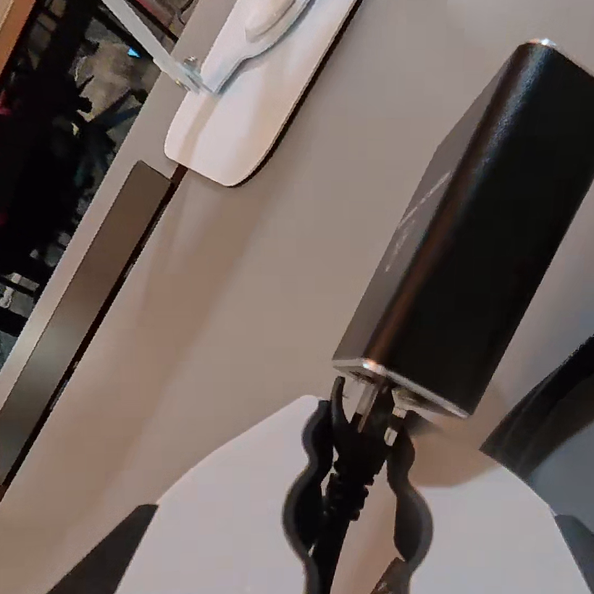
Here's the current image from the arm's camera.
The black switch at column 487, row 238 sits 9.6 cm from the camera.
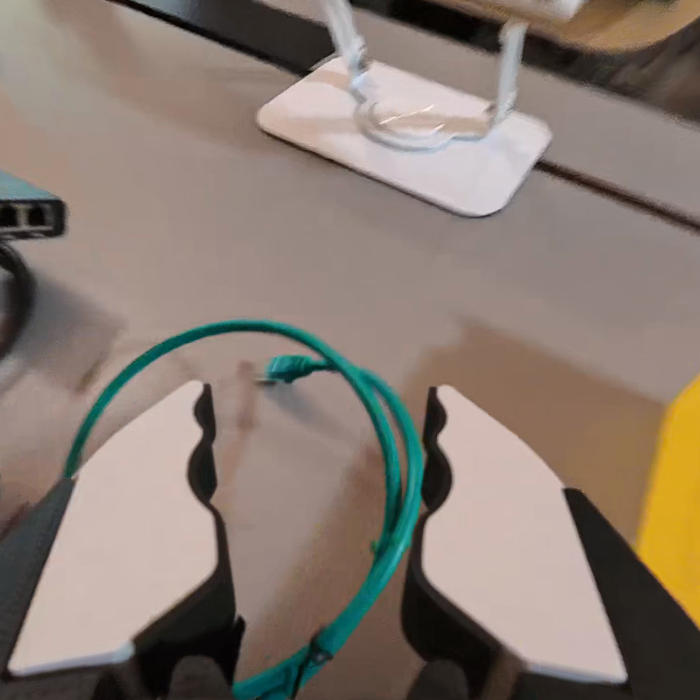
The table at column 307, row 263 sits 33.6 cm from the camera.
